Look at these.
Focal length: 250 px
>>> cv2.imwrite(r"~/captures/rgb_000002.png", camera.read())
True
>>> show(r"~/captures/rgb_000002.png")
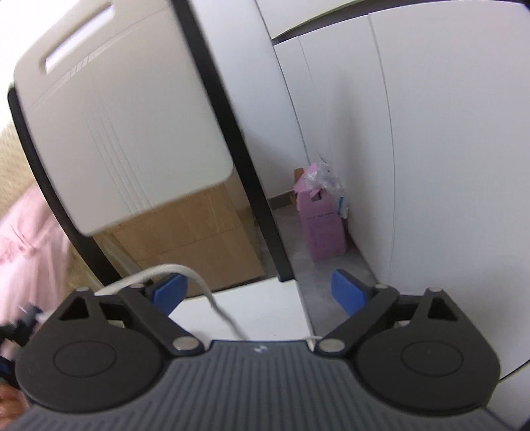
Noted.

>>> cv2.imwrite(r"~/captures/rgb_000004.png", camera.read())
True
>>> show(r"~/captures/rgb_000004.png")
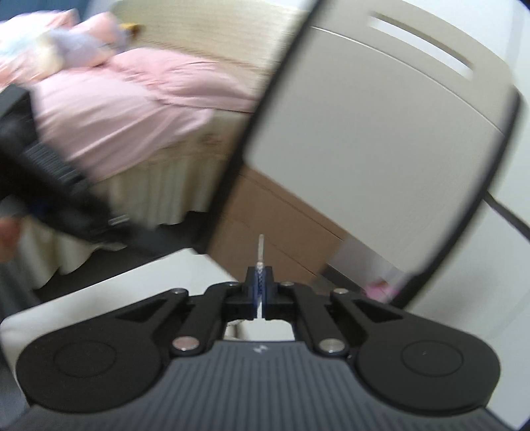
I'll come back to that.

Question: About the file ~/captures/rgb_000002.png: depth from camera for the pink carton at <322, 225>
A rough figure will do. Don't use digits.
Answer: Eight hundred ten millimetres.

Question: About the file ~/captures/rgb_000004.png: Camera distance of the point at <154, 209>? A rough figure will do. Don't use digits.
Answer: Seven hundred twelve millimetres.

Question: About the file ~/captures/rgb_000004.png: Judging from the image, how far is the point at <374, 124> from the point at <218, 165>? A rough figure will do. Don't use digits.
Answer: Six hundred seventy-four millimetres.

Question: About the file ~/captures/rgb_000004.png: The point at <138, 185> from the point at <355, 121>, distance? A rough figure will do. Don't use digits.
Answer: Five hundred fifty-six millimetres.

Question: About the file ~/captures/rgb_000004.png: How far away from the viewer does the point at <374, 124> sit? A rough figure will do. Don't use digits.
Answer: Two hundred sixty-nine millimetres.

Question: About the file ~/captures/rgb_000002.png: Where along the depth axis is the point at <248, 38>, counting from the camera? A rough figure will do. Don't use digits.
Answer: Eight hundred twenty-six millimetres.

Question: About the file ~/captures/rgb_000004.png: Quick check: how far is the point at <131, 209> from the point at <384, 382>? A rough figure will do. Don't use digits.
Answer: Seven hundred four millimetres.

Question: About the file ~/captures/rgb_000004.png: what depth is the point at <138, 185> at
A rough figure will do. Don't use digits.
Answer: Six hundred nine millimetres.

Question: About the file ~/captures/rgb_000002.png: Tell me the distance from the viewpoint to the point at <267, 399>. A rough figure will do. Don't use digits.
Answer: Thirty-five millimetres.

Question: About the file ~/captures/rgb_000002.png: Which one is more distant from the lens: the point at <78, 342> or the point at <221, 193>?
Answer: The point at <221, 193>.

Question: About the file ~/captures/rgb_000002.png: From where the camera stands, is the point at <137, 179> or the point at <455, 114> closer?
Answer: The point at <455, 114>.

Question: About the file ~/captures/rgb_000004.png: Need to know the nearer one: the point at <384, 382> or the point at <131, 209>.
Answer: The point at <384, 382>.

